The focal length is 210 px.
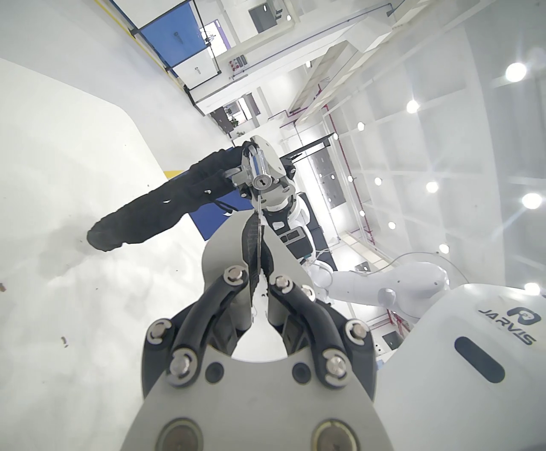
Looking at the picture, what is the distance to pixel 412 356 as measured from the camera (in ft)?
0.999

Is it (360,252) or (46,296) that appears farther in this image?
(360,252)

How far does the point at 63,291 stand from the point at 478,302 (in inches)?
21.89

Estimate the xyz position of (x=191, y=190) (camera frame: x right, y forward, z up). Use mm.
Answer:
(-88, 257, 49)

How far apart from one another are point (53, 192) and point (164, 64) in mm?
4760

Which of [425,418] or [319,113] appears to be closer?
[425,418]

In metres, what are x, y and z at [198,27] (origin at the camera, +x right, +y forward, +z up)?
(-1.031, 3.180, 3.342)

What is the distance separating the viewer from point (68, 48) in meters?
1.346

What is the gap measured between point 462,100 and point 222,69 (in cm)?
395.9

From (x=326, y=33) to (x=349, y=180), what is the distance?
142.26 inches

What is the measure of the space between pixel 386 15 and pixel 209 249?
4.301m

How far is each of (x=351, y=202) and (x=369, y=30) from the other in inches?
159.93

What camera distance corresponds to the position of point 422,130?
3146 mm

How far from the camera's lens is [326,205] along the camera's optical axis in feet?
20.225

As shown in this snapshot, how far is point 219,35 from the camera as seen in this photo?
4.498m

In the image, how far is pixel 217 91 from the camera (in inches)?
158.61

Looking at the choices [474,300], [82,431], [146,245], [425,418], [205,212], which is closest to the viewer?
[82,431]

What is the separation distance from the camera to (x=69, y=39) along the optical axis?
1.406m

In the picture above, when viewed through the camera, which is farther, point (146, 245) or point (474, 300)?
point (146, 245)

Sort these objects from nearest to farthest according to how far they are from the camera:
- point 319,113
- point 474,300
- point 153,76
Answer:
point 474,300 < point 153,76 < point 319,113

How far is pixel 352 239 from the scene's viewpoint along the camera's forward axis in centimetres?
621.1

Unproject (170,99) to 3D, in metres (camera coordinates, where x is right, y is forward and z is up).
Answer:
(-1.505, 3.294, 2.156)

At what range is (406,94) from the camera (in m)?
3.130
